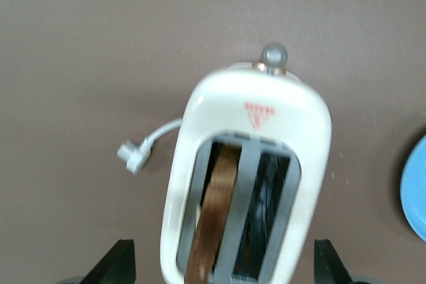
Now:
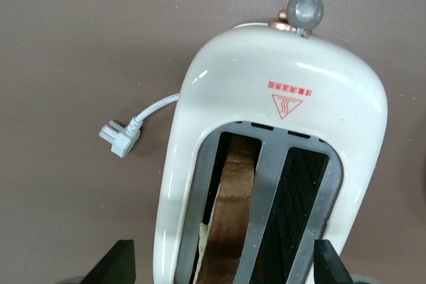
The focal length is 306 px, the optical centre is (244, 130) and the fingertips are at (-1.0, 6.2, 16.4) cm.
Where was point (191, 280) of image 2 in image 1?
[189, 256]
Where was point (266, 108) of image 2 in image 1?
[244, 124]
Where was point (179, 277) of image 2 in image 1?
[180, 257]
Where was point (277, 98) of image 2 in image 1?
[251, 116]
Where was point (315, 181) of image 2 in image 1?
[282, 178]
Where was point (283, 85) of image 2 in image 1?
[255, 106]
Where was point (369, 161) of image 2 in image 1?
[319, 162]
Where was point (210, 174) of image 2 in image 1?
[204, 172]
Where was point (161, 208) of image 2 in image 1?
[167, 204]
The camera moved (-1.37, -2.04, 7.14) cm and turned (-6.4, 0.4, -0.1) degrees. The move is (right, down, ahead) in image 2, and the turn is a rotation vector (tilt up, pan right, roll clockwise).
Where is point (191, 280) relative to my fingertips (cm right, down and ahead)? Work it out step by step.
Match in image 1: (189, 256)
Lens distortion: small
With the camera's turn undone = (189, 256) rotated by (6.4, -0.4, 0.1) degrees = (189, 218)
Shift in y = 218 - 280 = -62 px
Pixels from centre = 218 - 130 = 88 px
Depth = (focal length · move down - pixels from centre · move ahead) / shift = (306 · (-2.04) - 88 · 7.14) / (-62) = (-624.24 - 628.32) / (-62) = -1252.56 / (-62) = 20.2 cm
Right of the camera = (x - centre x) · depth / focal length = (191 - 244) · 20.2 / 306 = -3.5 cm
Down from the camera = (y - centre y) · depth / focal length = (280 - 130) · 20.2 / 306 = 9.9 cm
From the fingertips = (right, down, depth) - fingertips = (-3.5, 9.9, 20.2) - (-1.0, 6.2, 16.4) = (-2.5, 3.7, 3.8) cm
Would the fingertips close on that exact spot? no
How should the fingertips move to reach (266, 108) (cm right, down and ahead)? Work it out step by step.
Match in image 1: (244, 124)
Lens distortion: small
With the camera's turn undone = (244, 124) rotated by (6.4, -0.4, 0.1) degrees = (242, 90)
Shift in x = 242 - 266 = -24 px
Pixels from centre = 242 - 244 = -2 px
Depth = (focal length · move right - pixels from centre · move ahead) / shift = (306 · (-1.37) - (-2) · 7.14) / (-24) = (-419.22 - (-14.28)) / (-24) = -404.94 / (-24) = 16.9 cm
Right of the camera = (x - centre x) · depth / focal length = (266 - 244) · 16.9 / 306 = 1.2 cm
Down from the camera = (y - centre y) · depth / focal length = (108 - 130) · 16.9 / 306 = -1.2 cm
From the fingertips = (right, down, depth) - fingertips = (1.2, -1.2, 16.9) - (-1.0, 6.2, 16.4) = (2.2, -7.4, 0.5) cm
Would the fingertips close on that exact spot? no
